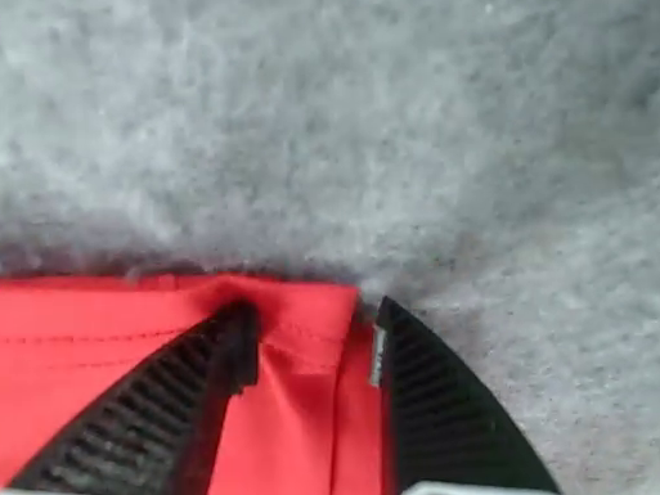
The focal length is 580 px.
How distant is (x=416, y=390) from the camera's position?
0.337ft

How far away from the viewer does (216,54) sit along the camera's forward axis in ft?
0.256

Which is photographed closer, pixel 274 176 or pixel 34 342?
pixel 274 176

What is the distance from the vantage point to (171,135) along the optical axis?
0.087 metres

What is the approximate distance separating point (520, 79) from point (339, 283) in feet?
0.167

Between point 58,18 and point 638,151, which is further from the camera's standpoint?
point 638,151

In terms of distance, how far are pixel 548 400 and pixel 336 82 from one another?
0.118 metres

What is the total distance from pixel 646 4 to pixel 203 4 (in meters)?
0.058

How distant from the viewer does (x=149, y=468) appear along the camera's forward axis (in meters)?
0.084

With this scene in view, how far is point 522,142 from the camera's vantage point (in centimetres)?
9.4

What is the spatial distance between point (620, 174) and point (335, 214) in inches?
1.89

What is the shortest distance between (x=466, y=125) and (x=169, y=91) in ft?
0.147

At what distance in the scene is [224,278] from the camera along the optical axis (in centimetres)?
11.1

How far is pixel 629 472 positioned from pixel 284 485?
128 mm

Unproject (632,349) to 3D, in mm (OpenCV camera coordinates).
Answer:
(72, 24, 146)

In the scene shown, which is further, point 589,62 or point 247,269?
point 247,269

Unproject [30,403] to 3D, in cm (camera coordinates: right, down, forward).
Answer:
(-6.9, 3.6, 13.0)

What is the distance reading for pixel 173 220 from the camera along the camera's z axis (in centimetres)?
10.0

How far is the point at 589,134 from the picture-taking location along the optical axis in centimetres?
9.5

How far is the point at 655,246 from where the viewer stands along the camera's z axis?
0.117 m

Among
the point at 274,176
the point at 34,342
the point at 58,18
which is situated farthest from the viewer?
the point at 34,342

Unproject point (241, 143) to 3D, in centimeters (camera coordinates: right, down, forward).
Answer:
(-1.4, -1.6, 8.9)

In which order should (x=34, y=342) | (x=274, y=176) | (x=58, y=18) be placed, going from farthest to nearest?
1. (x=34, y=342)
2. (x=274, y=176)
3. (x=58, y=18)
